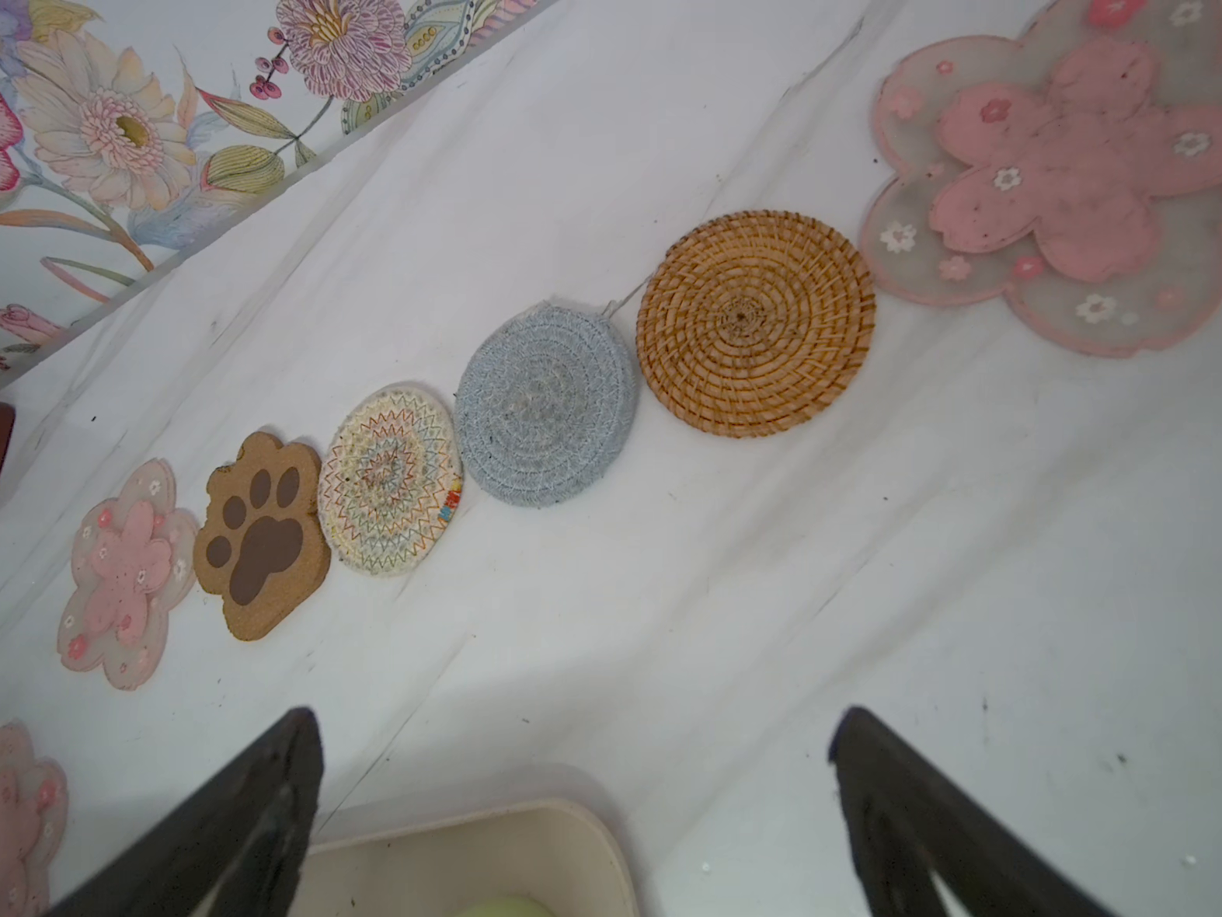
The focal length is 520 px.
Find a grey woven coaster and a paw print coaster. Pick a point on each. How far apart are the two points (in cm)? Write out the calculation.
Grey woven coaster: at (547, 396), depth ≈ 28.0 cm
Paw print coaster: at (262, 549), depth ≈ 33.9 cm
Offset across the image ≈ 20.7 cm
Depth offset = 33.9 − 28.0 = 5.9 cm
Distance = √(offset across the image² + depth offset²) = √(20.7² + 5.9²) = 21.5 cm
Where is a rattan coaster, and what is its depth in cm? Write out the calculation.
Location: (759, 302)
Edges: (639, 315), (871, 332)
Size in the image = √((871 − 639)² + (332 − 315)²) = 233 px
True size ≈ 10.6 cm
Depth = focal length × true size ÷ size in the image = 520 × 10.6 ÷ 233 = 23.7 cm
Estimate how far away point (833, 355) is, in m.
0.230
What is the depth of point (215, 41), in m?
0.365
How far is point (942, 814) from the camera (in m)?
0.069
